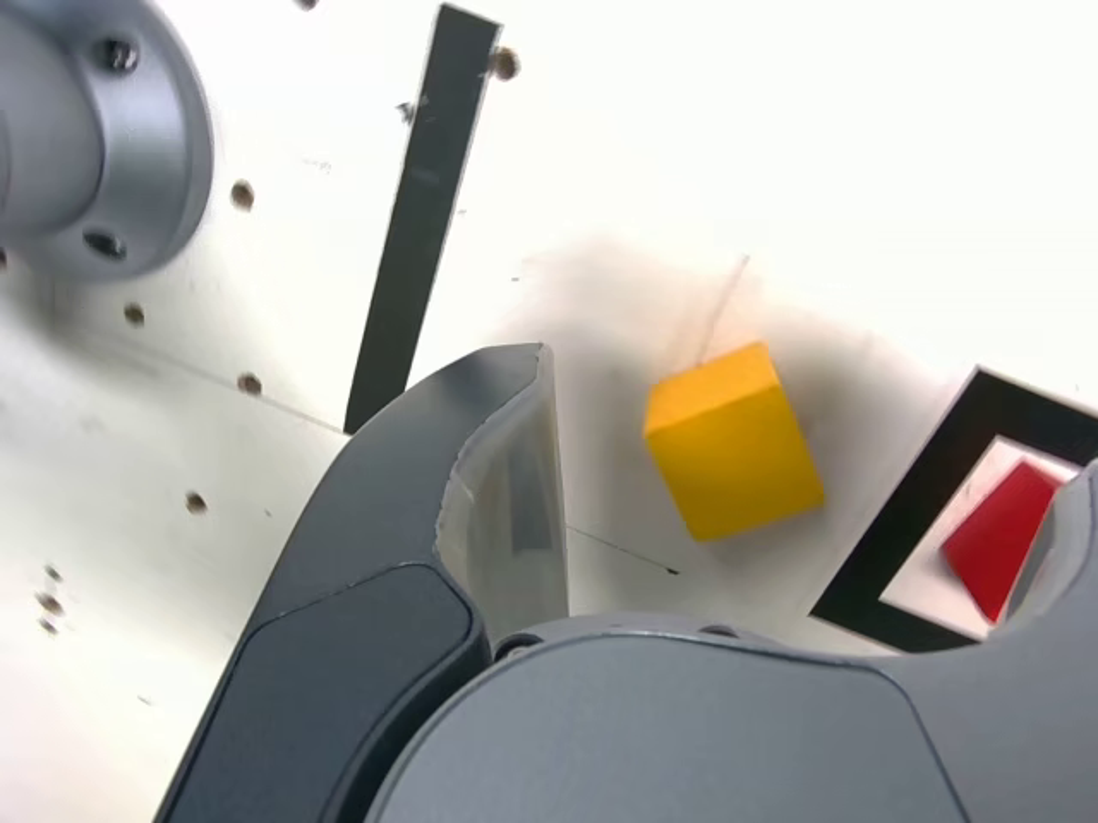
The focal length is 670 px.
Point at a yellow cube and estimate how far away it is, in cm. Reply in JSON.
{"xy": [733, 439], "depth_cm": 18.5}
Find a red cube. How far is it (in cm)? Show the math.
Pixel: (999, 537)
Opposite edges: (966, 589), (1028, 459)
Span in the image = √((1028 - 966)² + (589 - 459)²) = 144 px
True span ≈ 5.0 cm
Distance = focal length × true span / span in the image = 670 × 5.0 / 144 = 23.3 cm
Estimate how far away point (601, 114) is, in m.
0.197
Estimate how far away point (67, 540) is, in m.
0.309
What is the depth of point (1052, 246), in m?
0.188
